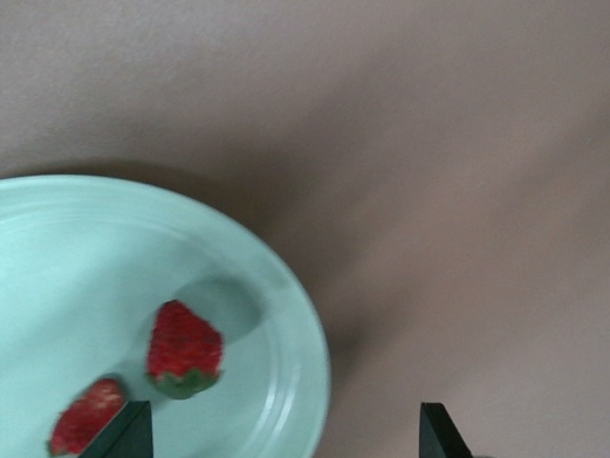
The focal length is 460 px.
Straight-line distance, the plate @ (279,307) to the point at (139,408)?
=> 73 millimeters.
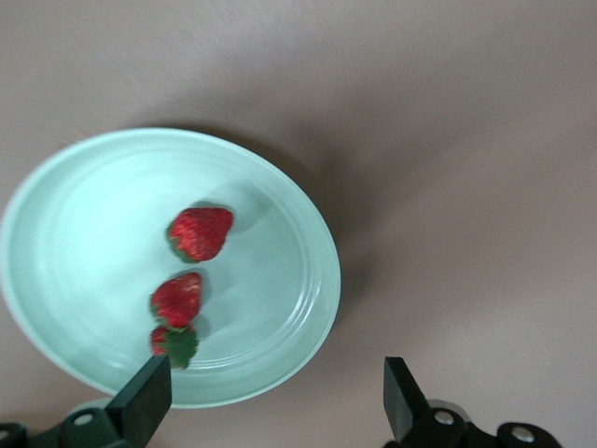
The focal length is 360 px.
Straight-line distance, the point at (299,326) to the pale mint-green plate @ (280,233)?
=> 70 millimeters.
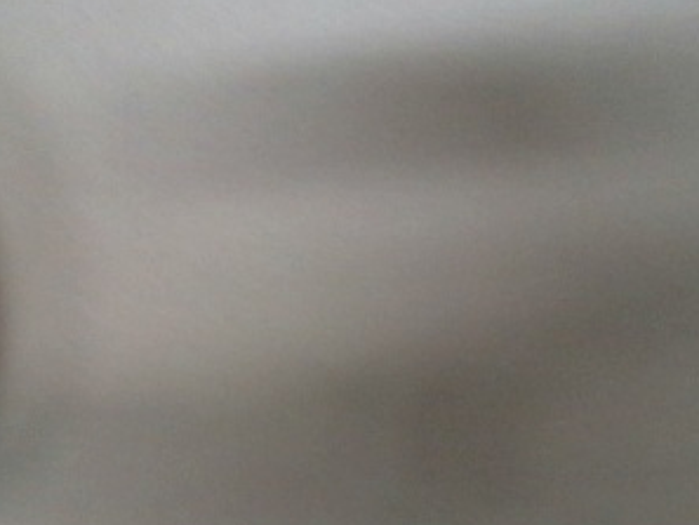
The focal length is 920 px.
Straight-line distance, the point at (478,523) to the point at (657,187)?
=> 108 millimeters.
